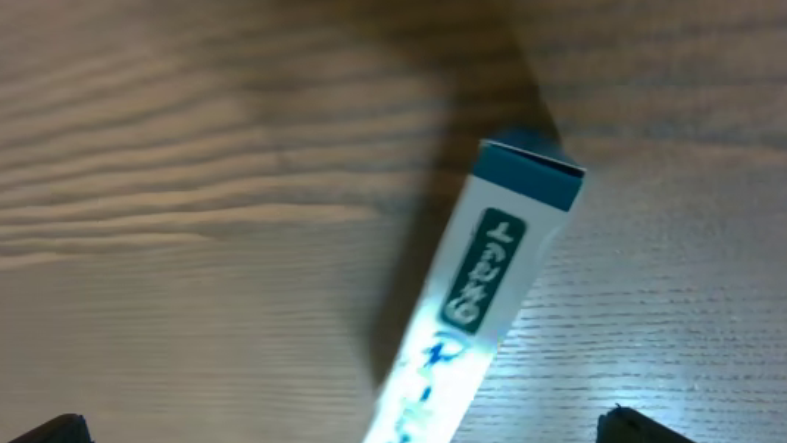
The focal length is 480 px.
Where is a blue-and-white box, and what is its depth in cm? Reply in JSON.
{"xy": [474, 339], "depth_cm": 10.6}
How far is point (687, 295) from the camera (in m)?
0.164
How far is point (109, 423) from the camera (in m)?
0.267
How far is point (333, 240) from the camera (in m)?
0.193
